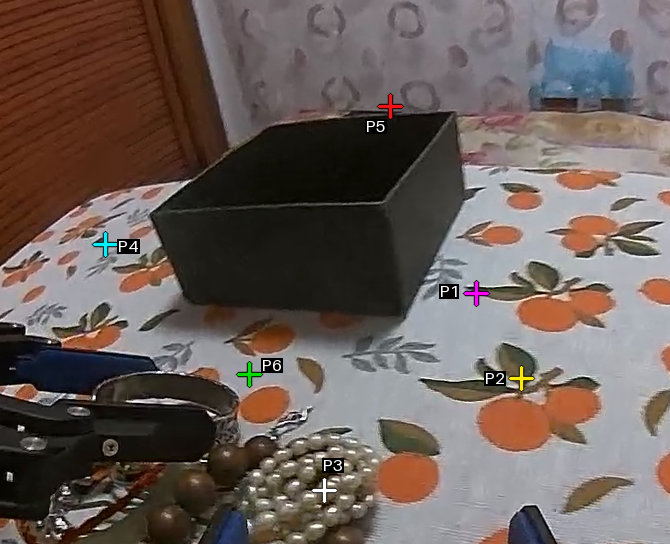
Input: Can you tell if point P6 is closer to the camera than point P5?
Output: yep
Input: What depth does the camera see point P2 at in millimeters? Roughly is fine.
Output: 201
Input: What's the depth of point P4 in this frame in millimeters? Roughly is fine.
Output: 420
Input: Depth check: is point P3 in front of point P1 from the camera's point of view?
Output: yep
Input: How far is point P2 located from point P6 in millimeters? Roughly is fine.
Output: 115
